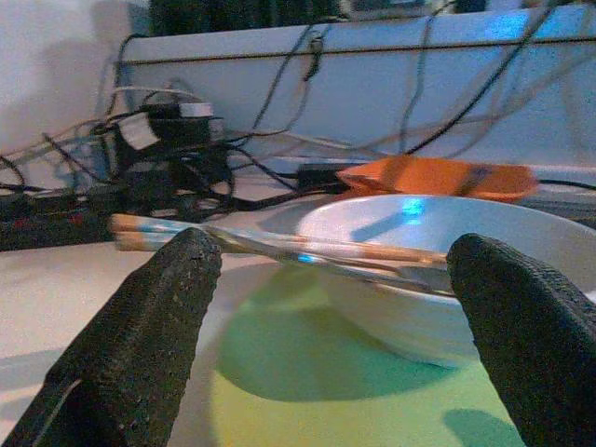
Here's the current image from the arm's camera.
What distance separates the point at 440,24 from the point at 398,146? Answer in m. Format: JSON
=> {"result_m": 0.169}
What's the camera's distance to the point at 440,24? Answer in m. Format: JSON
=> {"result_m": 0.498}
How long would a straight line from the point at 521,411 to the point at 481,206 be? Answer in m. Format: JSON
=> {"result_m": 0.224}
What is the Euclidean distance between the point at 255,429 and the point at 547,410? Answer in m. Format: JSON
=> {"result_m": 0.132}
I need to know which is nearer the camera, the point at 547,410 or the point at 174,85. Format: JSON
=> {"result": "point at 547,410"}
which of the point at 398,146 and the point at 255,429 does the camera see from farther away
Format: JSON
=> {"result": "point at 398,146"}
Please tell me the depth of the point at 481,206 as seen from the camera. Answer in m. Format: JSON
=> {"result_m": 0.270}
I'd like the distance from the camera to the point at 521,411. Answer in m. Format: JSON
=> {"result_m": 0.070}
